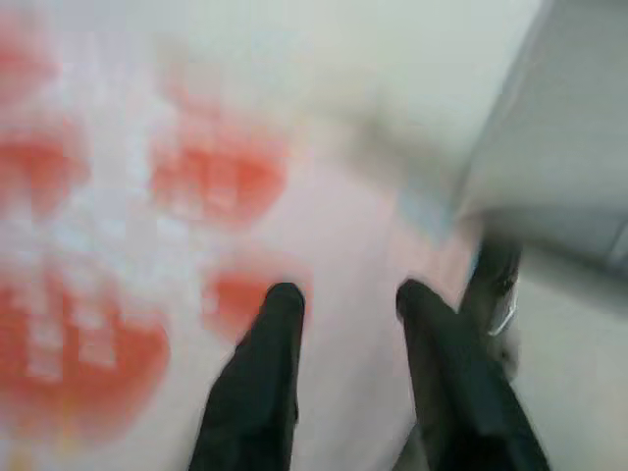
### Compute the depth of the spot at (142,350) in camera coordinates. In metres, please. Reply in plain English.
Seen from the camera, the spot at (142,350) lies at a depth of 0.177 metres.

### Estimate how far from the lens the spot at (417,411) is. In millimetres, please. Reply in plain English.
The spot at (417,411) is at a depth of 85 millimetres.

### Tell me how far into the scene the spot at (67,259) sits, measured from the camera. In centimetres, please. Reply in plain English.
In camera coordinates, the spot at (67,259) has a depth of 18.5 centimetres.

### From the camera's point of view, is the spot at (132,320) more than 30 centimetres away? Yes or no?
No

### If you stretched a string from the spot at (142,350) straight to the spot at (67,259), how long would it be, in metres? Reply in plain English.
Straight-line distance, the spot at (142,350) to the spot at (67,259): 0.056 metres.

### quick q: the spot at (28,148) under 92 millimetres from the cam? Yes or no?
No

